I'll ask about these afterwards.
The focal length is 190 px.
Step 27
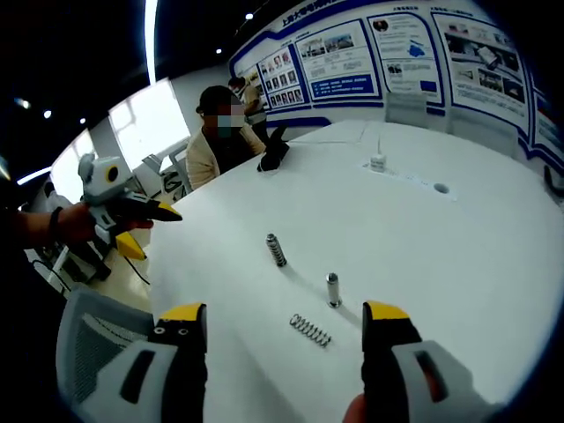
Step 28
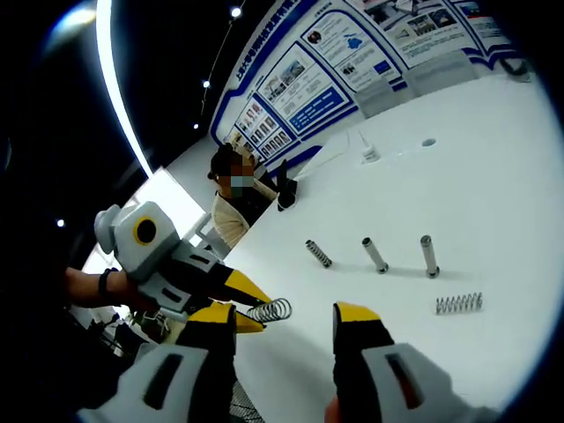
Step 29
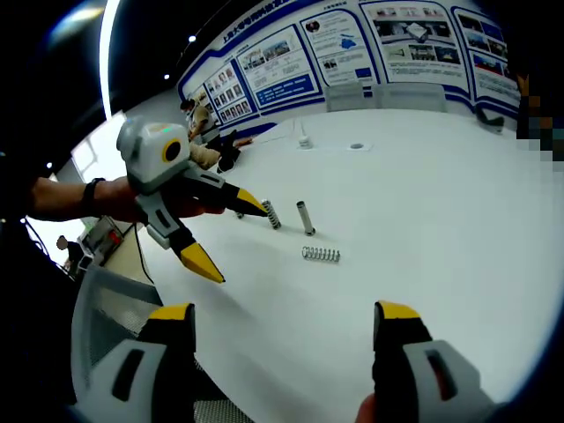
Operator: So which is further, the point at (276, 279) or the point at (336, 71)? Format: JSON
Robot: {"result": "point at (336, 71)"}
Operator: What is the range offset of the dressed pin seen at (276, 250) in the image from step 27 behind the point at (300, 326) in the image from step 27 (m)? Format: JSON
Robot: {"result_m": 0.060}
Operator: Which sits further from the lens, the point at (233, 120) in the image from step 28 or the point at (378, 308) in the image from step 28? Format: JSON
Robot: {"result": "point at (233, 120) in the image from step 28"}
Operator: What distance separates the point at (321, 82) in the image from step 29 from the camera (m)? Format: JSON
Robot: {"result_m": 1.793}
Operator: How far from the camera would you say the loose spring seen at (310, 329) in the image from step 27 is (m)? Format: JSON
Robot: {"result_m": 0.181}
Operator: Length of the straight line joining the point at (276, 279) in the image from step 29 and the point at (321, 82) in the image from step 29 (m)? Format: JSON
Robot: {"result_m": 2.375}
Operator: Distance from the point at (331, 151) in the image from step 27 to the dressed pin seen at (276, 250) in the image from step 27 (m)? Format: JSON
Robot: {"result_m": 0.477}
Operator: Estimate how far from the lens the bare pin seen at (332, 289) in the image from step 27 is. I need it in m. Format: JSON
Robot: {"result_m": 0.172}
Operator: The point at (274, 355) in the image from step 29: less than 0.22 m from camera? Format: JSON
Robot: {"result": true}
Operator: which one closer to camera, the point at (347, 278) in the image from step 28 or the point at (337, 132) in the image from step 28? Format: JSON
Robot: {"result": "point at (347, 278) in the image from step 28"}
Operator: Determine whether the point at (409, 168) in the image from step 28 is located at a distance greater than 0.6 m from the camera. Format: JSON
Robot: {"result": false}
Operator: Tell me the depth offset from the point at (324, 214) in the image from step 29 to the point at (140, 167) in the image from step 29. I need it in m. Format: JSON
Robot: {"result_m": -0.172}
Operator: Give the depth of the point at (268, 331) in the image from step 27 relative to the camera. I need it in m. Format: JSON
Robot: {"result_m": 0.192}
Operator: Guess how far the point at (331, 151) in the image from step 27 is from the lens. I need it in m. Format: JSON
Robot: {"result_m": 0.598}
